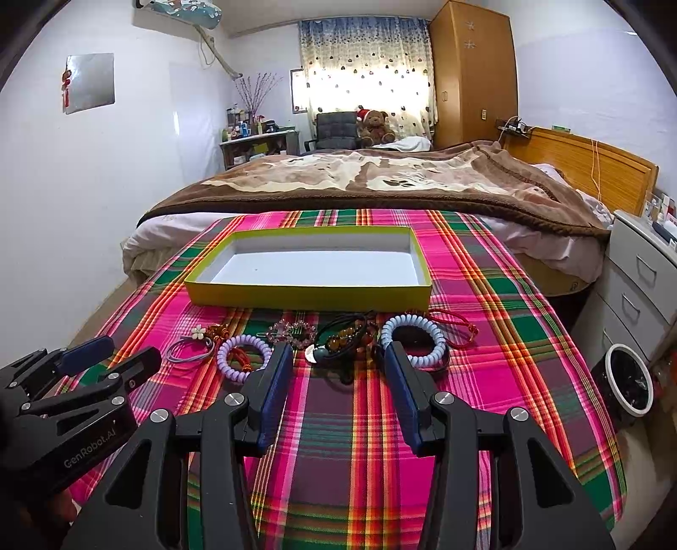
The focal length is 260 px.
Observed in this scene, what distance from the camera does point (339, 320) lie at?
0.260 m

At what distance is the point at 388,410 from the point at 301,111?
2.958m

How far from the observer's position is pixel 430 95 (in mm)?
2020

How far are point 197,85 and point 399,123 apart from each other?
6.705 feet

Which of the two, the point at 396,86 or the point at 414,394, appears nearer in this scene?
the point at 414,394

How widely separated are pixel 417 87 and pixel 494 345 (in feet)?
9.337

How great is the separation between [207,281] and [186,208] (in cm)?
55.9

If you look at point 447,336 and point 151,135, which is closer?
point 447,336

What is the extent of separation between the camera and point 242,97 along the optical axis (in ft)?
7.270

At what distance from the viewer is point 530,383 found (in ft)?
0.556

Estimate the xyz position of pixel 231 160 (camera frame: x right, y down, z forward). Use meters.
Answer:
(-1.096, -1.288, 2.344)

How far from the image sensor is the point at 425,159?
158.9cm

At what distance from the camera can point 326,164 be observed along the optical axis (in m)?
1.306

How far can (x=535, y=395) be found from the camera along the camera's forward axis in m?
0.158

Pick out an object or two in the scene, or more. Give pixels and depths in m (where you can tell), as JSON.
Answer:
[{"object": "dark beaded bracelet", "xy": [343, 334]}, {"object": "red cord", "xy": [457, 334]}, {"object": "purple coil bracelet", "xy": [222, 358]}, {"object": "light-blue coil tie", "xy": [413, 320]}, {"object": "empty yellow box", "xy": [309, 298], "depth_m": 0.261}, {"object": "white flower", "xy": [186, 356], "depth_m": 0.225}]

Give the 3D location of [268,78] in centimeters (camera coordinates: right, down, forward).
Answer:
(-75.4, -225.6, 212.5)

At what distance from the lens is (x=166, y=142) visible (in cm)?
143.1

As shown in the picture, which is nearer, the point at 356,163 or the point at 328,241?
the point at 328,241
